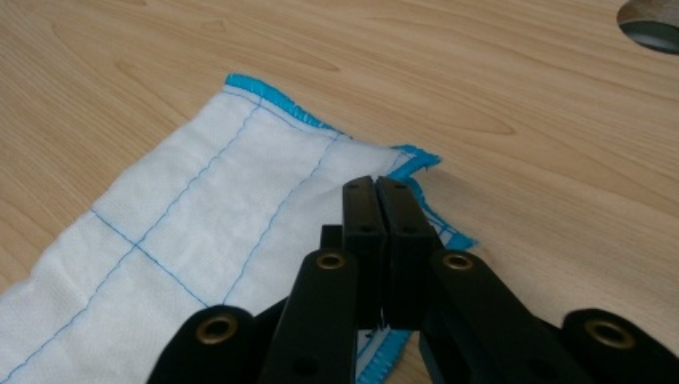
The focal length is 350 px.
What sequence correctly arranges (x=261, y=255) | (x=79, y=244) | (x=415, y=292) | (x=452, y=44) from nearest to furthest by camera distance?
(x=415, y=292), (x=261, y=255), (x=79, y=244), (x=452, y=44)

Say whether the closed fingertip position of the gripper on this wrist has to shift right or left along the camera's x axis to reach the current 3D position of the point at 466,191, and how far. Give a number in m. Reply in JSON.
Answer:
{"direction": "right", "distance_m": 0.046}

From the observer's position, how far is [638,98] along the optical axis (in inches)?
6.30

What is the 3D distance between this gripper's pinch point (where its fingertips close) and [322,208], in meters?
0.03

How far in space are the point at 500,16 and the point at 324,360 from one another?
21.8 centimetres

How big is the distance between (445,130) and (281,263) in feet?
0.33

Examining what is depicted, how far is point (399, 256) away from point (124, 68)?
23.7cm

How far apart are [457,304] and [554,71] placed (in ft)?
0.55

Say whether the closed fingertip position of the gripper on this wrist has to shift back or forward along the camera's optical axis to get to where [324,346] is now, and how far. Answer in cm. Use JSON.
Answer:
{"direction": "back", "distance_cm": 6.2}

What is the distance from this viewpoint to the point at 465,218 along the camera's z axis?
14.4 cm

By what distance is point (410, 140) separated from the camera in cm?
16.7

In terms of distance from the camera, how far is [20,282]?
0.16m

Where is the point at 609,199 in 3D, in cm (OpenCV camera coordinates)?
(10.9, 0.3, 13.9)

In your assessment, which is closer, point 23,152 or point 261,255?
point 261,255

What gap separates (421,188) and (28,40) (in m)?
0.31

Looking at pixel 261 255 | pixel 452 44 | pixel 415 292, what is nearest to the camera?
pixel 415 292

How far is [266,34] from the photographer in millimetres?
223

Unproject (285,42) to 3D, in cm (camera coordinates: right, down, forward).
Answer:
(-3.3, -9.3, 21.6)

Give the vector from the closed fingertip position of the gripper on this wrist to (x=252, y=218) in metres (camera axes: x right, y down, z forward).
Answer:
(-0.046, 0.005, 0.036)

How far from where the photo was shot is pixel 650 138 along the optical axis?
150 millimetres

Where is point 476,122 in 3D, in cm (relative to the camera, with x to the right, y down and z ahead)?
(6.6, -3.3, 16.7)

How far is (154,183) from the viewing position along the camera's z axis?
0.17 metres

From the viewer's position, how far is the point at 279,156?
0.17 metres

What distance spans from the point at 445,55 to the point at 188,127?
0.15 m

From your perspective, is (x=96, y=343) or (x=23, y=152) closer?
(x=96, y=343)

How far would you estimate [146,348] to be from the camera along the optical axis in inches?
4.83

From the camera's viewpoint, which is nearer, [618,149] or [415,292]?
[415,292]
